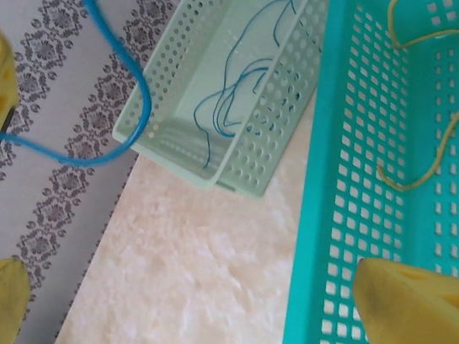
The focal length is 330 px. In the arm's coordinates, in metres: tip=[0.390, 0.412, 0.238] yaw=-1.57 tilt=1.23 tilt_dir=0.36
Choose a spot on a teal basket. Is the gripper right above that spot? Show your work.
Teal basket: pixel (386, 100)
Spot straight below the gripper: (423, 340)
Gap right in the image ≈ 0.046 m (measured in the arm's xy plane; from this camera angle, the point appears left of the landing spot)
Gap up in the image ≈ 0.157 m
Image right, in the arm's axes = (cos(yaw), sin(yaw)) = (cos(-1.57), sin(-1.57)) = (0.001, -1.000)
Image up, in the arm's axes = (-sin(yaw), cos(yaw)) = (1.000, 0.001)
Move = gap right × image right + gap up × image up = 0.046 × (0.001, -1.000) + 0.157 × (1.000, 0.001) = (0.157, -0.046) m
Goal = tip + move = (0.390, 0.412) + (0.157, -0.046) = (0.547, 0.366) m
Length of the move = √(0.157² + (-0.046)²) = 0.164 m
Lined up (within 0.02 m)? 0.164 ≥ 0.02, so no
